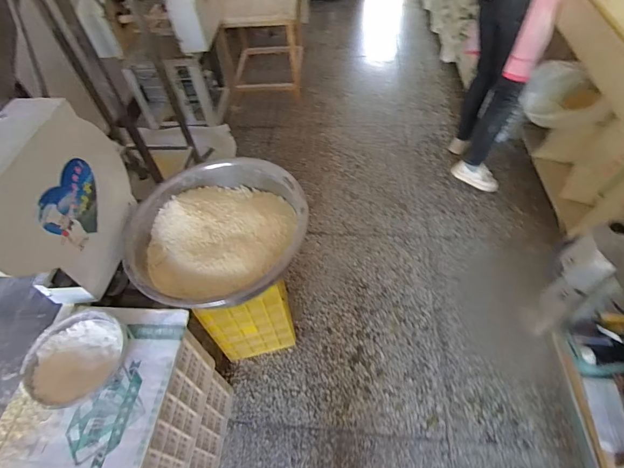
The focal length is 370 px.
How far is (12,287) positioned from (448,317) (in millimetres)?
1529

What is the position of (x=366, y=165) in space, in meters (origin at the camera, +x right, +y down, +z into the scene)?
(0.322, -0.405, 2.186)

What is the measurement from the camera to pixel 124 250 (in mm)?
1029

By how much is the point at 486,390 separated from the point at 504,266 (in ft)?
1.932

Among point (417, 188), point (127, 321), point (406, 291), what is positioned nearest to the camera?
point (127, 321)

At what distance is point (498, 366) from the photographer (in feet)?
4.557

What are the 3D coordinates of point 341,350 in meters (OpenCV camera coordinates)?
(0.119, 0.462, 1.464)

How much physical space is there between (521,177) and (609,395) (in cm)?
129.0

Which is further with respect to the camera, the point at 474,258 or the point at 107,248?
the point at 474,258

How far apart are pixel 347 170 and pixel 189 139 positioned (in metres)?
0.884

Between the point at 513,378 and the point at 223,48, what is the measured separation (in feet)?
7.724

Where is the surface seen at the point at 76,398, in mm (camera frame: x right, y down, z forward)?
(-527, 367, 823)

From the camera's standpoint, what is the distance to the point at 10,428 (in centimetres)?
76.0

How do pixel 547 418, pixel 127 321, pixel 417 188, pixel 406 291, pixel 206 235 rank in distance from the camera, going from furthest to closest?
pixel 417 188 → pixel 406 291 → pixel 547 418 → pixel 206 235 → pixel 127 321

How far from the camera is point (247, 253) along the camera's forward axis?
3.295 ft

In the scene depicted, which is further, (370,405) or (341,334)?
(341,334)

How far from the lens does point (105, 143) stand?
100.3cm

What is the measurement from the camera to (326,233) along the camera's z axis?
6.034ft

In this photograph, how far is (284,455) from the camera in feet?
4.045

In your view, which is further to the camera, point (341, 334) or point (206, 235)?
point (341, 334)

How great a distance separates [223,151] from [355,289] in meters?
1.186

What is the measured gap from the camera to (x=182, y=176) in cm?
118.9

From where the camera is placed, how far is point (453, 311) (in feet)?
5.115
